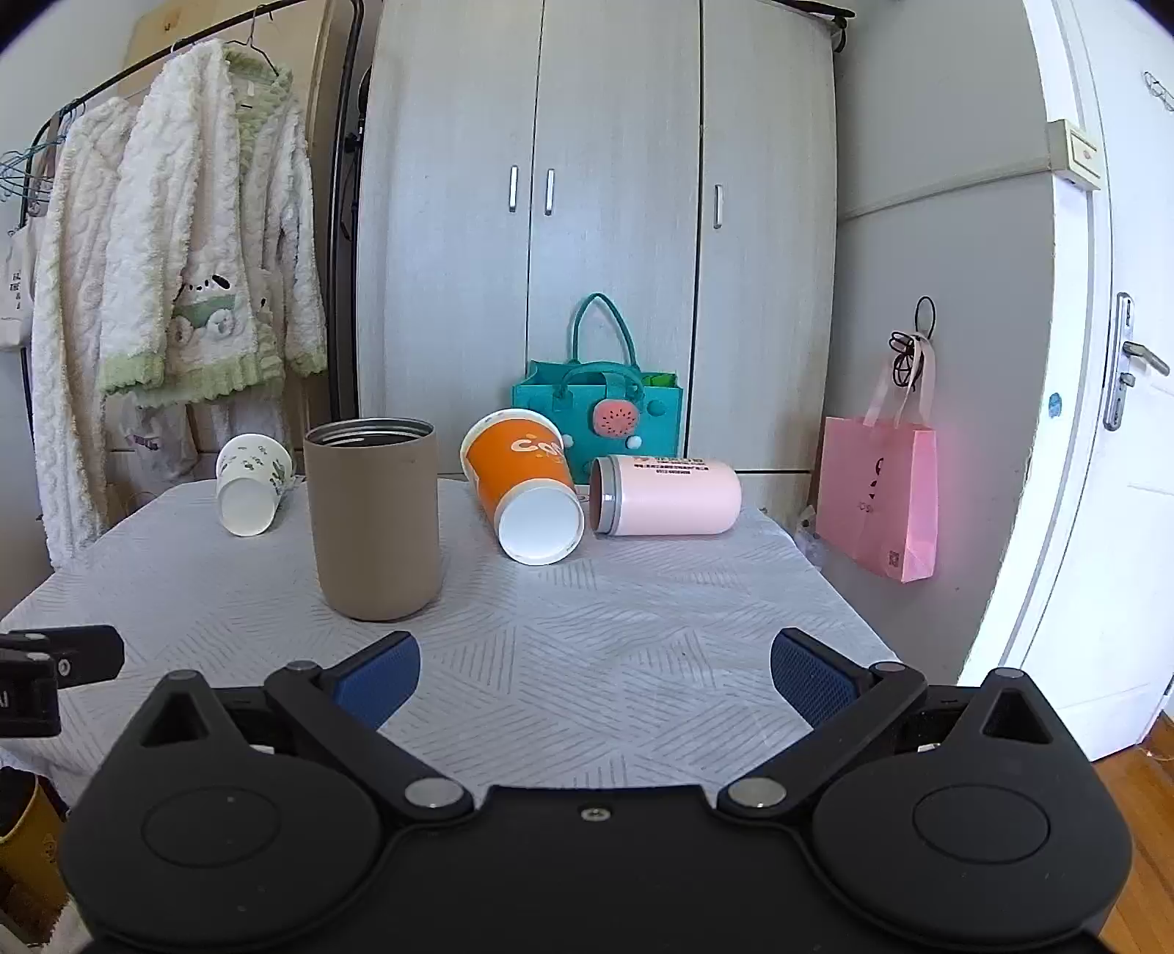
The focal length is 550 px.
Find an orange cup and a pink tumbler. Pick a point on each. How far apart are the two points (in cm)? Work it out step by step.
Orange cup: pixel (511, 455), depth ≈ 39.3 cm
Pink tumbler: pixel (637, 494), depth ≈ 39.9 cm
Offset in the image plane ≈ 9.6 cm
Depth offset = 39.9 − 39.3 = 0.6 cm
Total distance = √(offset in the image plane² + depth offset²) = √(9.6² + 0.6²) = 9.6 cm
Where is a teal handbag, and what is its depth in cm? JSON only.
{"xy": [605, 409], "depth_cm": 91.5}
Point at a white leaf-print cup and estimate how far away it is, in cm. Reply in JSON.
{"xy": [254, 468], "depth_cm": 37.4}
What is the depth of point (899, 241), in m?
0.889
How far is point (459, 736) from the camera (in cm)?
21.5
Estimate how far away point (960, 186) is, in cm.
66.0
